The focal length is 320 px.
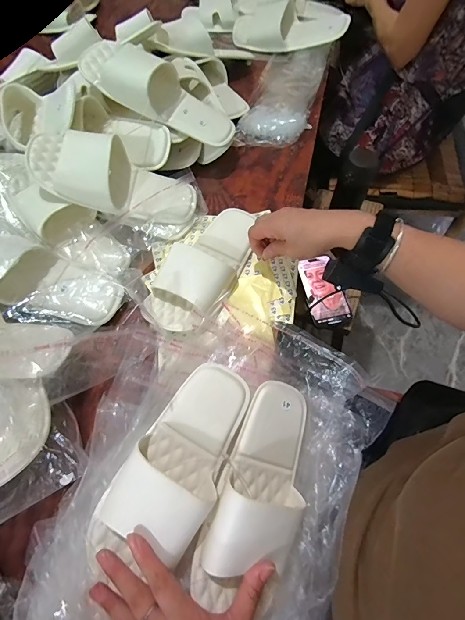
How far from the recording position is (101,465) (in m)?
0.334

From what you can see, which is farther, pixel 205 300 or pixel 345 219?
pixel 205 300

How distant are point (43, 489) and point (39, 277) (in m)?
0.280

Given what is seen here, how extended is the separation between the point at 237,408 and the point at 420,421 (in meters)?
0.286

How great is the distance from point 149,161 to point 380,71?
64.5 cm

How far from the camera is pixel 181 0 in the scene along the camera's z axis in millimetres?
915

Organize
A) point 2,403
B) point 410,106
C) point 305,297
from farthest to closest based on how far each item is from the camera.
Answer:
point 410,106
point 305,297
point 2,403

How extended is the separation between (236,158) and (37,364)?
48.8cm

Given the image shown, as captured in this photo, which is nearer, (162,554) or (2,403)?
(162,554)

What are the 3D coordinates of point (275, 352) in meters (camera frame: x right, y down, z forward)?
(0.056, 0.056, 0.427)

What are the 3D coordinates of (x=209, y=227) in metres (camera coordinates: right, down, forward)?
(-0.036, -0.133, 0.521)

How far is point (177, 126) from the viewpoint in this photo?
1.772ft

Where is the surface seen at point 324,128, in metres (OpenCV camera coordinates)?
(0.242, -0.477, 0.853)

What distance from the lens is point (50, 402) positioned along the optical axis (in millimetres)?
357

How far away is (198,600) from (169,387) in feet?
0.655

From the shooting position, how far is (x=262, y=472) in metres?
0.358

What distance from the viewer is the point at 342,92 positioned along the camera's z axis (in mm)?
894

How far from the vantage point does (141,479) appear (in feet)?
1.012

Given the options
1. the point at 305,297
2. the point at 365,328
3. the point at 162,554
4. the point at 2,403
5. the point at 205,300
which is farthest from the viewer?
the point at 365,328

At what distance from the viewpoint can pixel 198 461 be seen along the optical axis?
0.348m

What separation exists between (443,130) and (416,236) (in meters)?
0.677

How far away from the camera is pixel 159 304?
1.513 ft

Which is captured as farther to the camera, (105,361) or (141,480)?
(105,361)
